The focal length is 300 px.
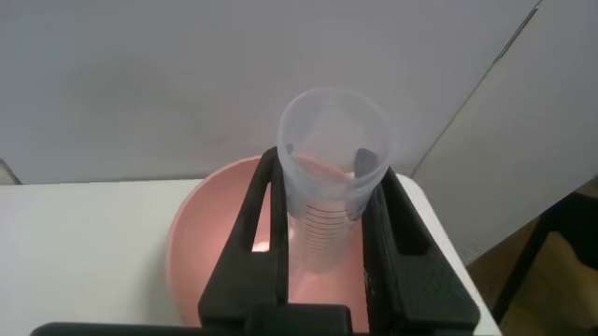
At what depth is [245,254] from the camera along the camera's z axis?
0.262ft

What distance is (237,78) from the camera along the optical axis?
0.731 feet

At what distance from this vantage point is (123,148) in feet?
0.811

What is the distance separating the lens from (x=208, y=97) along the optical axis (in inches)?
9.01

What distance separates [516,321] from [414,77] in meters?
1.051

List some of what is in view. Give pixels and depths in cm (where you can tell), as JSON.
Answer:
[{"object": "clear graduated test tube", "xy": [334, 140]}, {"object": "bowl", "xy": [202, 252], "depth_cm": 19.7}]

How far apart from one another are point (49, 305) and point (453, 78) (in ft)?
1.181

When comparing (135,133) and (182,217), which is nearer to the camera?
(182,217)

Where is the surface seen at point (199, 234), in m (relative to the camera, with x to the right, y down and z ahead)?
(-0.063, 0.041, 0.196)

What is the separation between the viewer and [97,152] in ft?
0.799

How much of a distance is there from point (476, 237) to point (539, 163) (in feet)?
0.780

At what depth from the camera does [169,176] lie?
0.282 meters

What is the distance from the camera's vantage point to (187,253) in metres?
0.180

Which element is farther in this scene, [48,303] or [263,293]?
[48,303]

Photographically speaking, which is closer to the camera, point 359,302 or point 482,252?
point 359,302

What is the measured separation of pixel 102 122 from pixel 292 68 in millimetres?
148

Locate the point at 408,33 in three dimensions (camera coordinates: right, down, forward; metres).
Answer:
(0.084, -0.104, 0.226)

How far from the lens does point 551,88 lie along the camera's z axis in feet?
1.036
